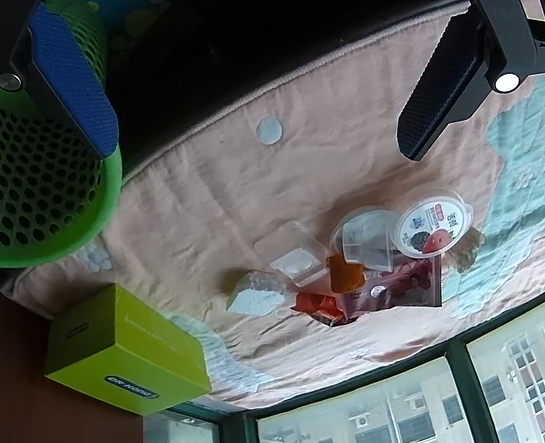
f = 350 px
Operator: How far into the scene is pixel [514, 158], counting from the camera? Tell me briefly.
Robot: 34.9 centimeters from the camera.
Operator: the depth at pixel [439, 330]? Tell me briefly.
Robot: Maybe 67.1 centimeters.
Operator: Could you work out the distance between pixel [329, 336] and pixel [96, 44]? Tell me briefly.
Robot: I'd say 56.9 centimeters.
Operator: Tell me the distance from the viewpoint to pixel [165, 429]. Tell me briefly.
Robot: Around 93.4 centimeters.
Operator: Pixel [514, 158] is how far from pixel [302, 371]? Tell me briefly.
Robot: Straight line: 57.4 centimeters.
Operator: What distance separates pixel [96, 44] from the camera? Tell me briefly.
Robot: 30.8 centimeters from the camera.
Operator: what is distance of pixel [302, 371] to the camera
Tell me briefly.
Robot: Maybe 68.8 centimeters.
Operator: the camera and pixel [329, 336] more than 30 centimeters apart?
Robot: yes
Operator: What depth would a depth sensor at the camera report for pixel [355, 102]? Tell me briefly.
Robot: That's 27.8 centimeters.
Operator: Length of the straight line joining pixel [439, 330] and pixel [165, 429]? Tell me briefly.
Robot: They're about 87.9 centimeters apart.
